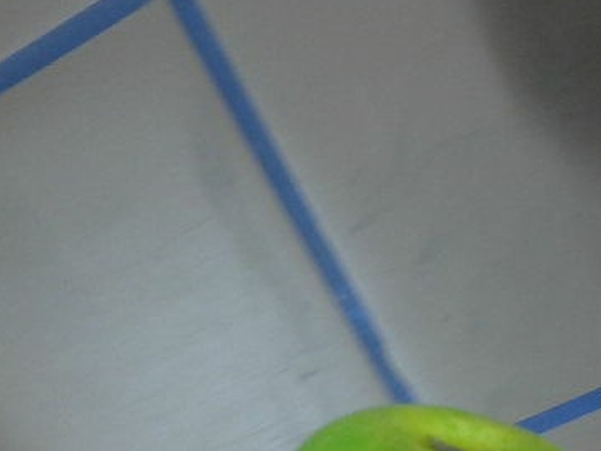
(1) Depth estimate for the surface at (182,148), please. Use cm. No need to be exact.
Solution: Roughly 32 cm
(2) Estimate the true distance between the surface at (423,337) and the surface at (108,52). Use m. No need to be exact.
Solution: Roughly 0.17 m
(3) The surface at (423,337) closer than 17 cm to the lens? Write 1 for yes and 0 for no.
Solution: 0
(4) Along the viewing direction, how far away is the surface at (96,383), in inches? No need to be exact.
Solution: Roughly 14 in
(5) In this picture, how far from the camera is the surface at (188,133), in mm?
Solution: Roughly 314 mm
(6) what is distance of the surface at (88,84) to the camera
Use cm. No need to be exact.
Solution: Roughly 31 cm
